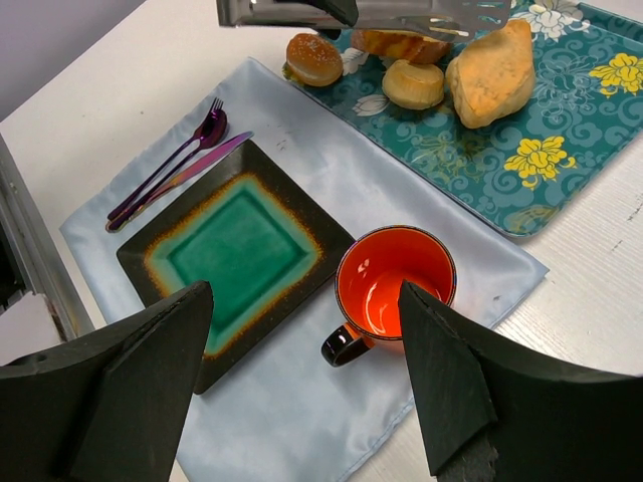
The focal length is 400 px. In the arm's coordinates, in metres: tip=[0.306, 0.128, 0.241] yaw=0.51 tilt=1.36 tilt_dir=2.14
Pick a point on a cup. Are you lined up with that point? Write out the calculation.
Cup: pixel (392, 255)
Spot straight below the gripper: (381, 376)
Error right in the image ≈ 0.021 m
Error up in the image ≈ 0.093 m
Image right, in the arm's axes = (cos(yaw), sin(yaw)) = (cos(0.51), sin(0.51)) = (0.873, 0.488)
Image up, in the arm's axes = (-sin(yaw), cos(yaw)) = (-0.488, 0.873)
Move = error right · image right + error up · image up = 0.021 · (0.873, 0.488) + 0.093 · (-0.488, 0.873) = (-0.027, 0.091) m
Target = tip + move = (0.306, 0.128) + (-0.027, 0.091) = (0.279, 0.219) m
Distance to move = √((-0.027)² + 0.091²) = 0.095 m
Lined up (within 0.02 m)? 0.095 ≥ 0.02, so no
